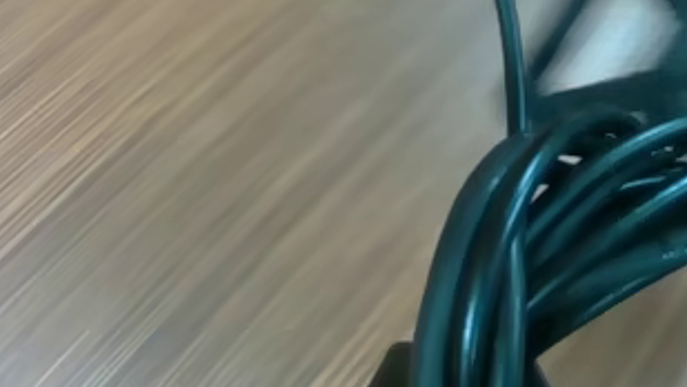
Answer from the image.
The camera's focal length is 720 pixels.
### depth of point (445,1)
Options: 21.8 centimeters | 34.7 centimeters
34.7 centimeters

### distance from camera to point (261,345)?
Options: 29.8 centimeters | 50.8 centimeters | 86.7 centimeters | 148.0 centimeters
29.8 centimeters

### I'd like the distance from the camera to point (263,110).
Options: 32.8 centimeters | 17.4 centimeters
32.8 centimeters

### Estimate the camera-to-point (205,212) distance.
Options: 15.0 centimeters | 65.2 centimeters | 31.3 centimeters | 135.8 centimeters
31.3 centimeters

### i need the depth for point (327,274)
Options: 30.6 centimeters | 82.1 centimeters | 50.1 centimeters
30.6 centimeters

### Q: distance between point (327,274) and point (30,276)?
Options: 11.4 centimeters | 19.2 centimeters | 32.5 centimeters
11.4 centimeters

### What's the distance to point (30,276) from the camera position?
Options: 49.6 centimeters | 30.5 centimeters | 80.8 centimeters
30.5 centimeters

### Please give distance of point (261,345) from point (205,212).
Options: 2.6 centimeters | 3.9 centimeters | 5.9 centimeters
5.9 centimeters

